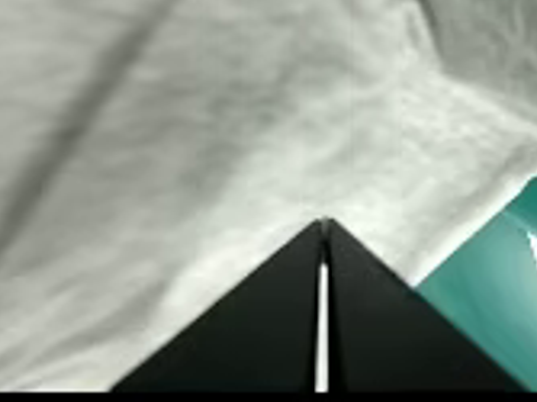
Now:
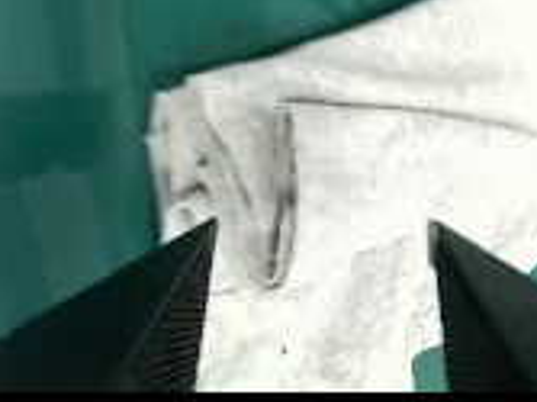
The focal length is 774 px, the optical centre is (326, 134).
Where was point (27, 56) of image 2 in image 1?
out of view
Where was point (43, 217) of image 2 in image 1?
out of view
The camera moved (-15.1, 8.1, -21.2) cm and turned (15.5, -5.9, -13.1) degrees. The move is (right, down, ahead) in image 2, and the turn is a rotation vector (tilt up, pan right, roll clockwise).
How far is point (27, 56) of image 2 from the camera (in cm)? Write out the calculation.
In image 1: out of view, so can't triangulate
Depth ≈ 32.7 cm
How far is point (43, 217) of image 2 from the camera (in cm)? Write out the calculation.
In image 1: out of view, so can't triangulate
Depth ≈ 33.3 cm
